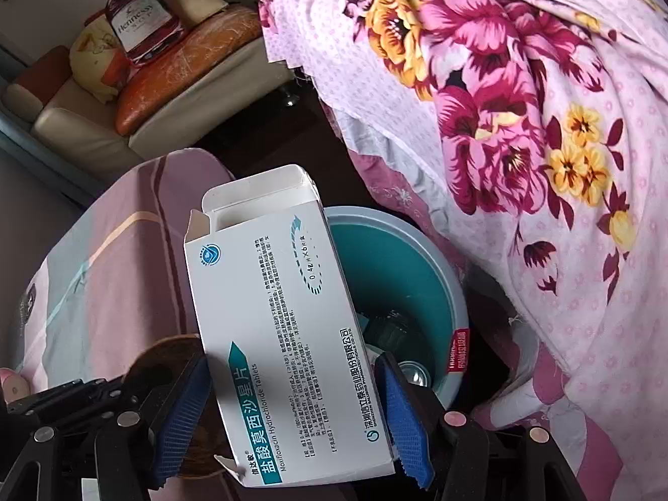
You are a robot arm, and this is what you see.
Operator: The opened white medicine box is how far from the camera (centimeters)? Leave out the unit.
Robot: 11.1
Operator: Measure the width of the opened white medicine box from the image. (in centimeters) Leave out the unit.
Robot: 5.9
